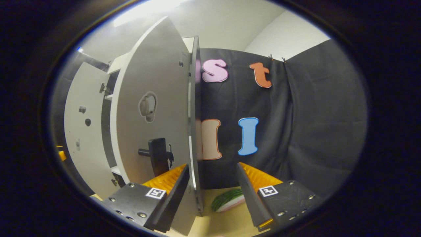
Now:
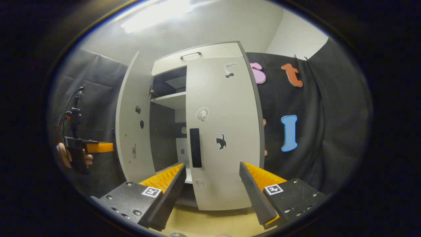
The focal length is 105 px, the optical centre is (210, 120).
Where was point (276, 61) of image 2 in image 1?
[245, 59]
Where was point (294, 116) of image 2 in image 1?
[255, 119]
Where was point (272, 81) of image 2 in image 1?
[234, 80]
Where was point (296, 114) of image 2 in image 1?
[258, 116]
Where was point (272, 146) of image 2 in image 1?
[227, 149]
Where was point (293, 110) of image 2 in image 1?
[255, 112]
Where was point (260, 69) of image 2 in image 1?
[224, 66]
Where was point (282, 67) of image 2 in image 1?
[250, 66]
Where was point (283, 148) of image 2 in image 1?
[239, 152]
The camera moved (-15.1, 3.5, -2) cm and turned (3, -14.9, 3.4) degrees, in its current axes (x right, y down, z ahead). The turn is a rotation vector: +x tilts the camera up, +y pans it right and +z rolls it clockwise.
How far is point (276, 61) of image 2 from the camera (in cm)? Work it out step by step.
Same point in image 1: (245, 59)
Lens distortion: too large to triangulate
Depth by eye: about 66.4 cm
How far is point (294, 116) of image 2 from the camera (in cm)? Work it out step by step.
Same point in image 1: (255, 119)
Lens distortion: too large to triangulate
Depth by eye: about 62.6 cm
